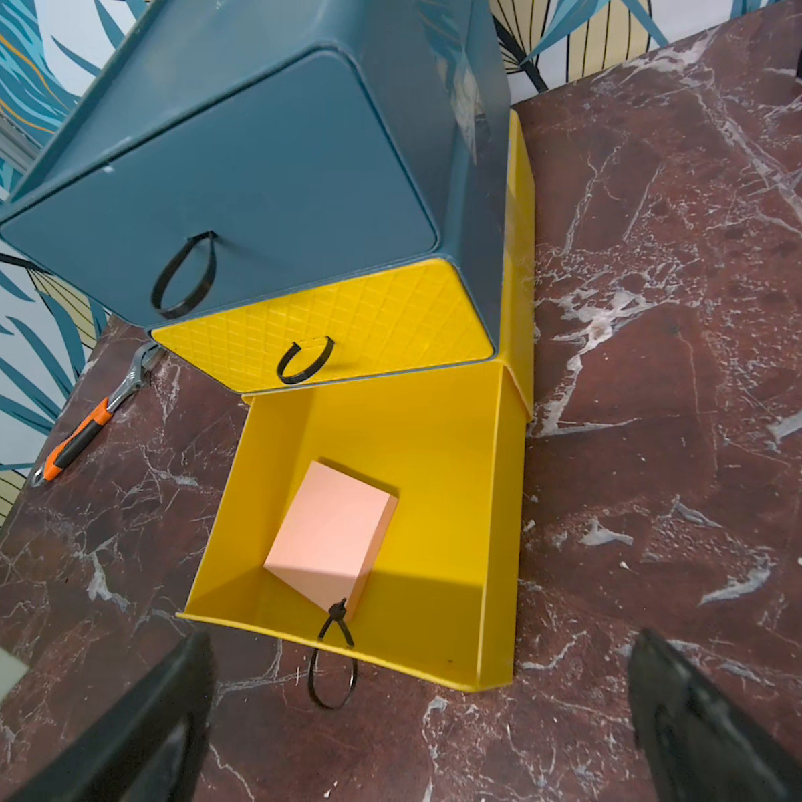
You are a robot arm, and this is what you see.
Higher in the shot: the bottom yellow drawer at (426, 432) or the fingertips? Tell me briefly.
In the shot, the bottom yellow drawer at (426, 432) appears higher than the fingertips.
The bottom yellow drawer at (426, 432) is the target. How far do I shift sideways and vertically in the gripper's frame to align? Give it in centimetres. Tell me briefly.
It's 0.4 cm right and 7.6 cm down.
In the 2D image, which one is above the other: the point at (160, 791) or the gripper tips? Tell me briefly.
The gripper tips appear above the point at (160, 791) in the 2D image.
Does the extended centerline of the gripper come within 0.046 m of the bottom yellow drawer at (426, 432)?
Nope.
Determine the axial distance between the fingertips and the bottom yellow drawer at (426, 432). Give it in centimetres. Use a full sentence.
The approach-axis offset between the TCP and the bottom yellow drawer at (426, 432) is 21.0 cm.
